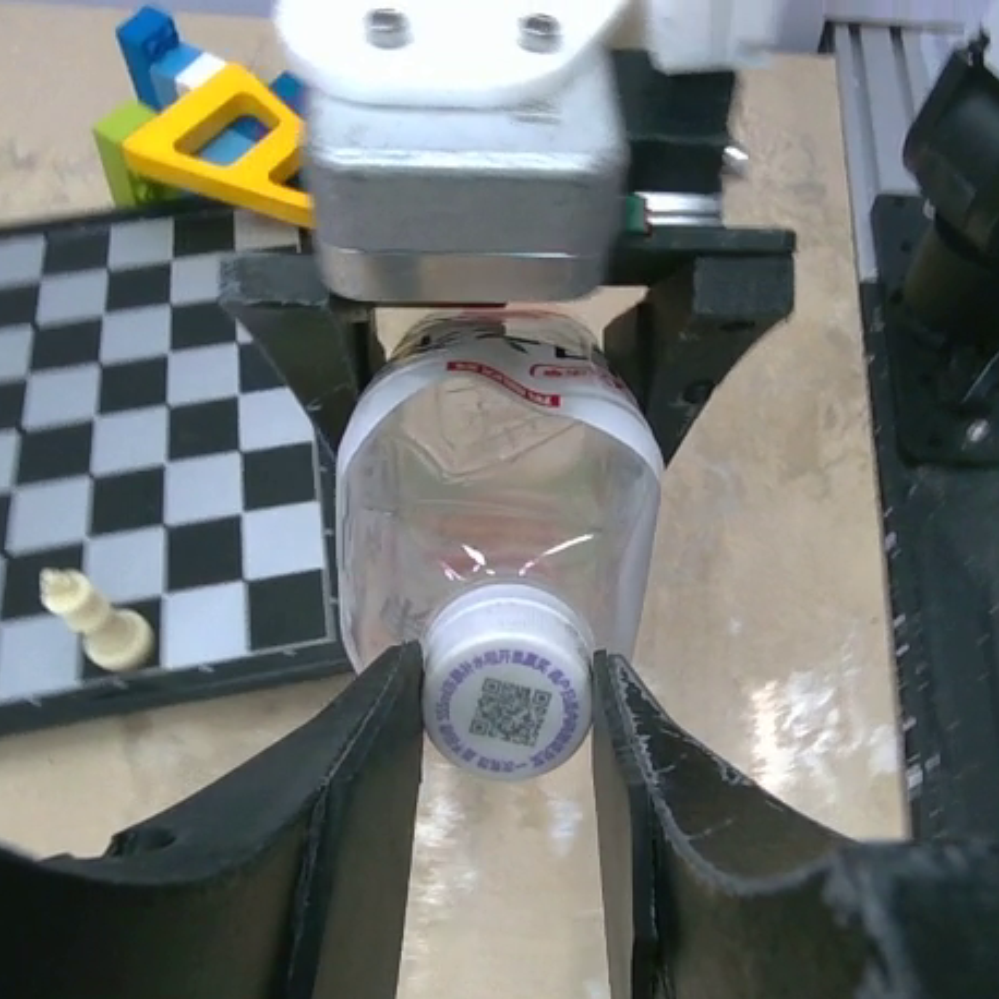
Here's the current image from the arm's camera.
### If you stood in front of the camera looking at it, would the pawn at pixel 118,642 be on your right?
Yes.

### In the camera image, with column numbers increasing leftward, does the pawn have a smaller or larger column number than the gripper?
Larger.

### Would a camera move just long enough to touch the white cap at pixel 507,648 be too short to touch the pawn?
Yes.

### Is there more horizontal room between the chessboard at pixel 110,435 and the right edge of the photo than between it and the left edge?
Yes.

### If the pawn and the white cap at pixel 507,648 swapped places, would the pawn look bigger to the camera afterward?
Yes.

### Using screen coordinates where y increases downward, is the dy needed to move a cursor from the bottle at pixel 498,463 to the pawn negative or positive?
Positive.

